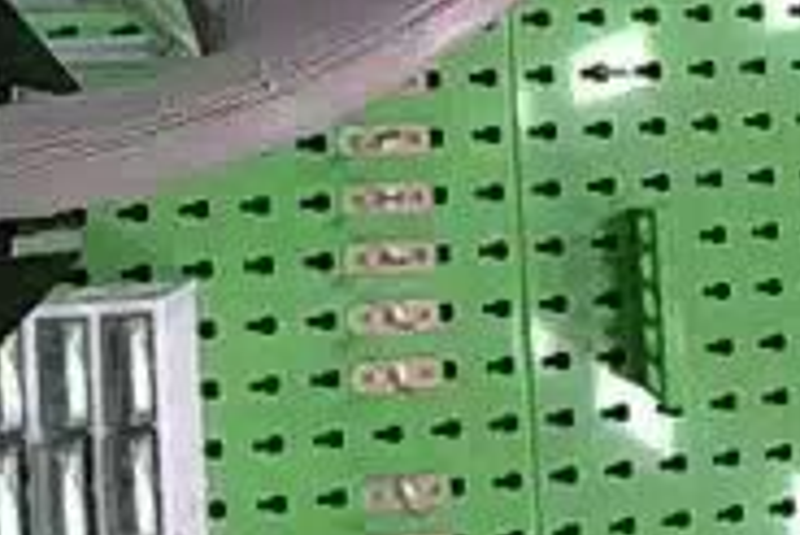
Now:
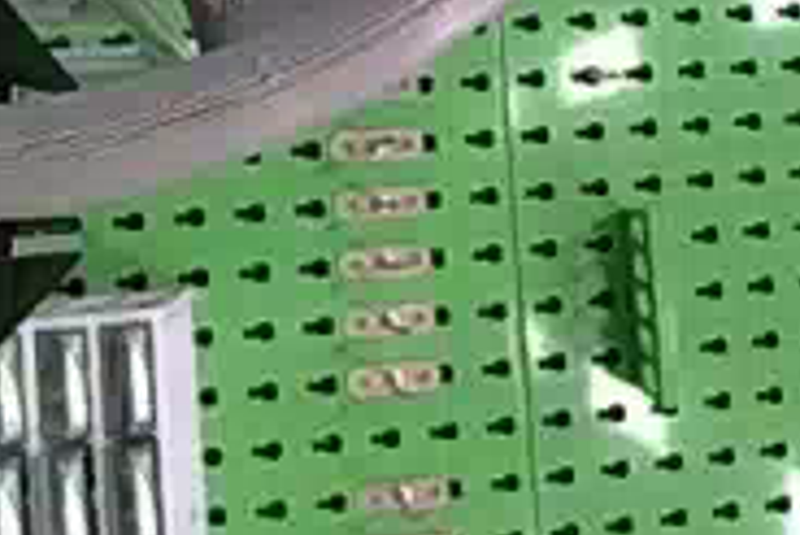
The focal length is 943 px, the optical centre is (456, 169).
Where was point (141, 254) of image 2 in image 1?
[144, 245]
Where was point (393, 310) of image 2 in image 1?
[397, 306]
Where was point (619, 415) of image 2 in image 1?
[623, 415]
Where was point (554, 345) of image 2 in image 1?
[558, 344]
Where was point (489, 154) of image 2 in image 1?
[495, 150]
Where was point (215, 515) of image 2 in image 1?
[215, 508]
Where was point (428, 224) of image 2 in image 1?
[433, 219]
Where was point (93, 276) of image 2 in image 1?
[96, 267]
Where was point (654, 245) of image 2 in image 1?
[661, 245]
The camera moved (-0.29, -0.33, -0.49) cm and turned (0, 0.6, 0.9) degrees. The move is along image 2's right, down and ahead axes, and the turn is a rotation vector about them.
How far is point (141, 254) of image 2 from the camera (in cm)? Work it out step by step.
Same point in image 1: (144, 245)
Lens distortion: small
With the camera's turn undone = (144, 245) rotated by (0, -0.6, -0.9) degrees = (134, 250)
Disparity in x = 134 - 141 = -7 px, too small to triangulate
Depth ≈ 77.5 cm
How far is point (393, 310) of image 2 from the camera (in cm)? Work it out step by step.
Same point in image 1: (397, 306)
Lens distortion: small
With the camera's turn undone = (397, 306) rotated by (0, -0.6, -0.9) degrees = (389, 307)
Disparity in x = 389 - 393 = -4 px, too small to triangulate
Depth ≈ 79.9 cm
